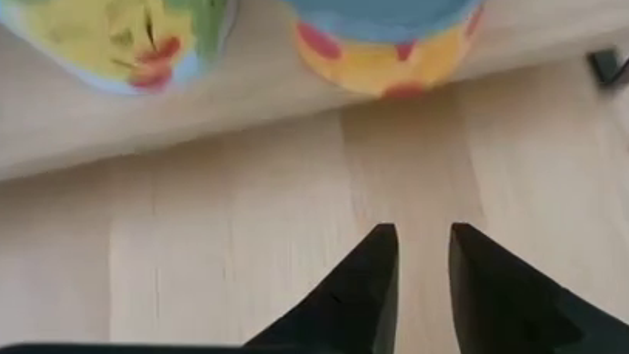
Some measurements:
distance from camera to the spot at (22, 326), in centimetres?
Looks like 20.2 centimetres.
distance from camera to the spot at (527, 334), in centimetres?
Roughly 6.1 centimetres.
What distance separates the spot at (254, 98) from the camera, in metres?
Maybe 0.162 metres.
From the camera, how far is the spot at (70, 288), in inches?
The camera is 8.0 inches from the spot at (70, 288).
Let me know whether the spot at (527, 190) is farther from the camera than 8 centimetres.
Yep.
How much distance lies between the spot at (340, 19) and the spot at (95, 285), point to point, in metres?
Just about 0.143 metres.
